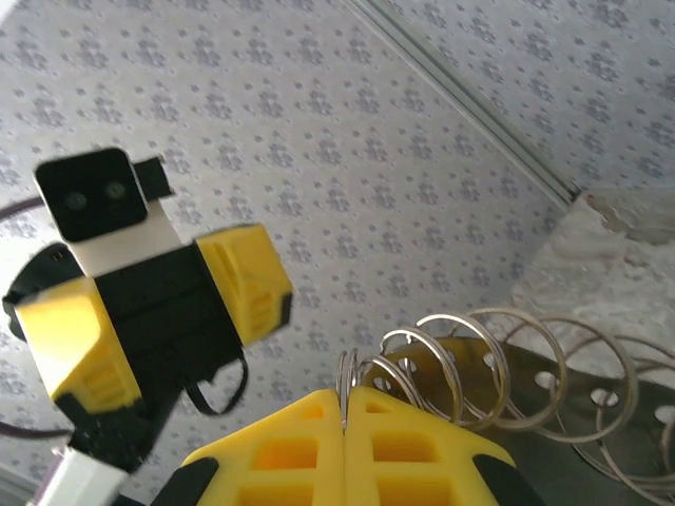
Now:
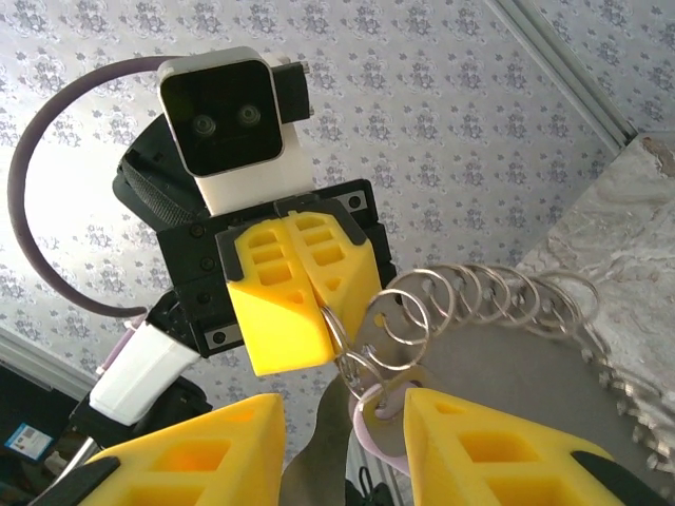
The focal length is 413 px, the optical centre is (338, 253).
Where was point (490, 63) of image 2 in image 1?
[439, 135]
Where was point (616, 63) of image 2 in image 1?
[551, 131]
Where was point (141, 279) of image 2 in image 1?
hidden
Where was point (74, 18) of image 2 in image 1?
[31, 114]
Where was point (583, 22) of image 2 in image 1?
[517, 98]
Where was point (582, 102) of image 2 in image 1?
[527, 166]
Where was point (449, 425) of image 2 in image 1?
on the gripper
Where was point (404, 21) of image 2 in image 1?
[354, 102]
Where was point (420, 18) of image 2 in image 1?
[369, 98]
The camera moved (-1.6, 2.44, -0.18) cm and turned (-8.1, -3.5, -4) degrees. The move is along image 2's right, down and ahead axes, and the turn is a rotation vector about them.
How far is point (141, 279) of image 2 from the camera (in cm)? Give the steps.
Match in image 1: hidden, so can't triangulate
Depth by eye ≈ 74.9 cm
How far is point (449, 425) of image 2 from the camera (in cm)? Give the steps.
Match in image 1: it moves with the camera, so can't triangulate
Depth by eye ≈ 7.2 cm
